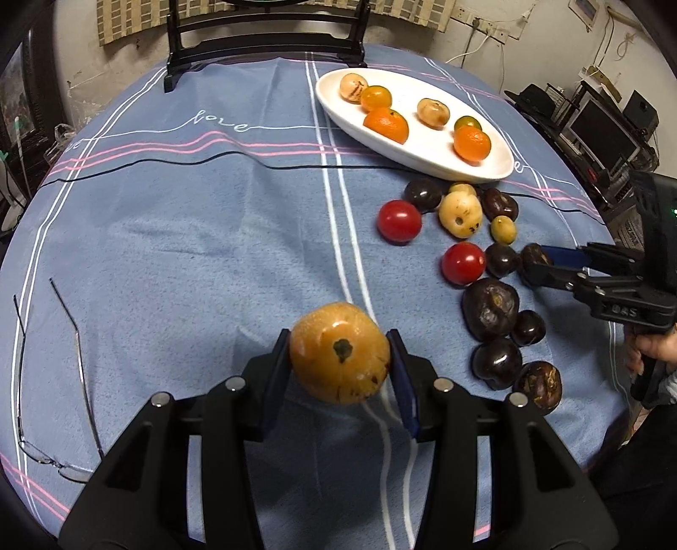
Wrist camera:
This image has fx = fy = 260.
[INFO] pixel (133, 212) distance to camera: 156 millimetres
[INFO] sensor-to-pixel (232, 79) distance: 295 millimetres
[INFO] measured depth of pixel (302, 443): 106 millimetres
